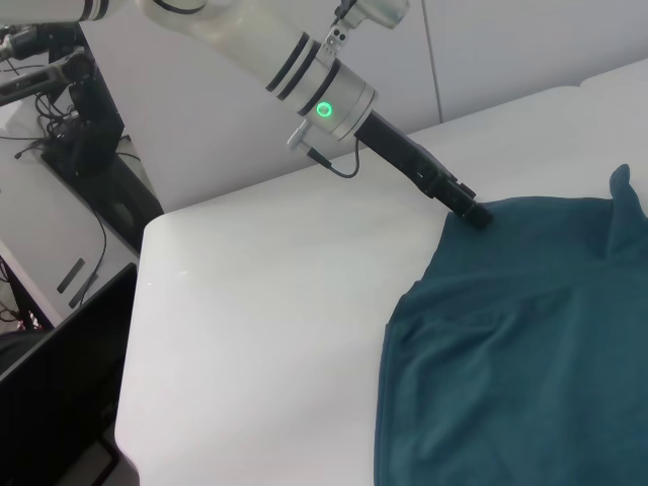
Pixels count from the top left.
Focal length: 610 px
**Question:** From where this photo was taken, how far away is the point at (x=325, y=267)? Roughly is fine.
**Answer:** Approximately 60 centimeters.

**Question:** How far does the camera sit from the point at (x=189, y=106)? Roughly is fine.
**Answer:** Approximately 77 centimeters.

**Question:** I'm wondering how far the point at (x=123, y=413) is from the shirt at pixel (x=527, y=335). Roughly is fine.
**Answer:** Approximately 32 centimeters.

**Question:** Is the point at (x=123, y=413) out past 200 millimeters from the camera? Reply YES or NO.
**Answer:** YES.

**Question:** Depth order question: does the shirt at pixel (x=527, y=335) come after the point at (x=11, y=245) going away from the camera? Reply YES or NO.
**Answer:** NO.

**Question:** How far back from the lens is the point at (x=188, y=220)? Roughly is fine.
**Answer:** Approximately 79 centimeters.

